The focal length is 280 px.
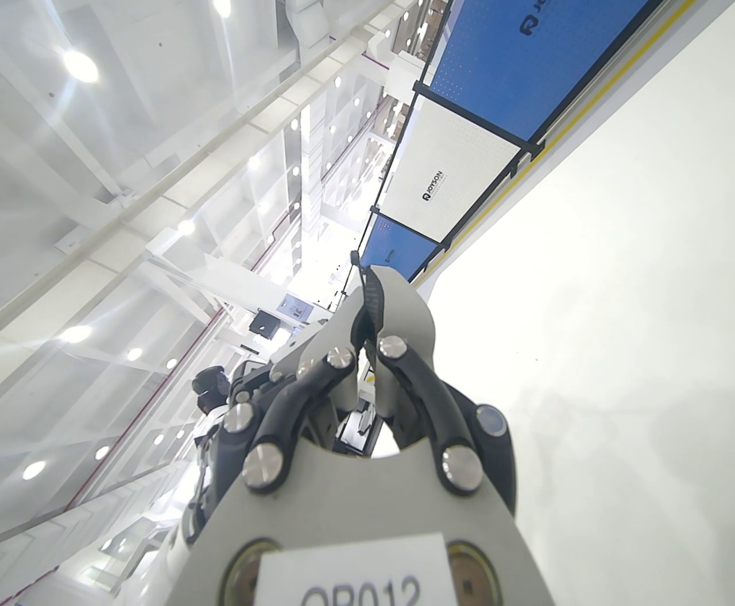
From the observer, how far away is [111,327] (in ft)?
18.029

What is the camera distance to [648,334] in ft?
0.545

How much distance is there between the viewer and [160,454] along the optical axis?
7.647m

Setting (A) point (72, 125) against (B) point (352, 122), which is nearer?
(A) point (72, 125)

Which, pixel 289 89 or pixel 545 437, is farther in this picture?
pixel 289 89

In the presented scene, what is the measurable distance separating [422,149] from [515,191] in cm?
91.4

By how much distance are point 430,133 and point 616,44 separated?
3.919ft

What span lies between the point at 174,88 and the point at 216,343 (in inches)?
253.85

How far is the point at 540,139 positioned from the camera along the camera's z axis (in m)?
2.050

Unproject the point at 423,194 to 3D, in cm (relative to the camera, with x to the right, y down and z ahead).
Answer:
(58.3, -105.9, 283.2)

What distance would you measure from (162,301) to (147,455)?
468.9 centimetres

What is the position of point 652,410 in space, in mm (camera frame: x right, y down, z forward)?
(159, 67, 146)

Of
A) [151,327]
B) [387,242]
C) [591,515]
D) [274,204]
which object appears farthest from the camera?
[274,204]

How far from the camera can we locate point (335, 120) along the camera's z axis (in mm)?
8435

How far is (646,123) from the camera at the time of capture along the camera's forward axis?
251 mm

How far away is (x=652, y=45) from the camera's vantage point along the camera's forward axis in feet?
4.407

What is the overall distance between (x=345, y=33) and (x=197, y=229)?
290.20 inches

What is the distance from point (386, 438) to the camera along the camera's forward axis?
49.0 cm

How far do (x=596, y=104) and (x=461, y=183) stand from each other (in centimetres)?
108.9

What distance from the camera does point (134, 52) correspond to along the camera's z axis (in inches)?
187.19

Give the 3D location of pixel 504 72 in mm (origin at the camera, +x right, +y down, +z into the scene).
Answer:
(918, -1504, 1774)

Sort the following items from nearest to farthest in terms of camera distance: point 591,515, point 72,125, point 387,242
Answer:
point 591,515
point 387,242
point 72,125

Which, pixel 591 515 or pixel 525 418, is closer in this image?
pixel 591 515
